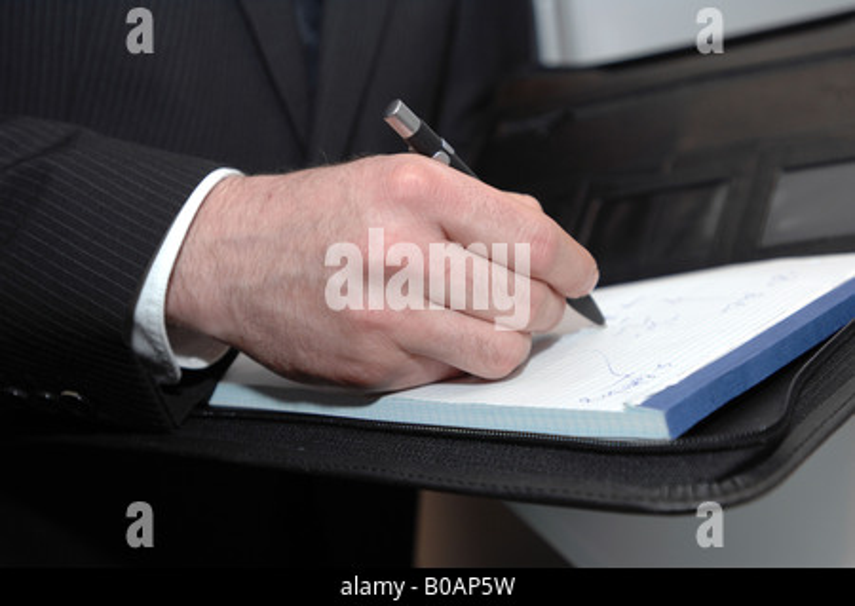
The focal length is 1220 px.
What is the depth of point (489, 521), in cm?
62.5
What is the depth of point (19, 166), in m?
0.489
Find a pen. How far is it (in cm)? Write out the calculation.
Pixel: (451, 158)
Endpoints: (390, 105), (605, 323)
Span in pixels = sqrt((605 - 390)**2 + (323 - 105)**2) = 306 px
Real span ~ 11.6 cm
Distance = focal length * real span / span in pixels = 1220 * 11.6 / 306 = 46.2 cm
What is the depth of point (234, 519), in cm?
63.7
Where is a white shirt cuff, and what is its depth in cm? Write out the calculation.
Pixel: (152, 303)
Endpoints: (162, 382), (208, 175)
Span in pixels = sqrt((208 - 162)**2 + (382 - 175)**2) = 212 px
Real span ~ 8.6 cm
Distance = focal length * real span / span in pixels = 1220 * 8.6 / 212 = 49.5 cm
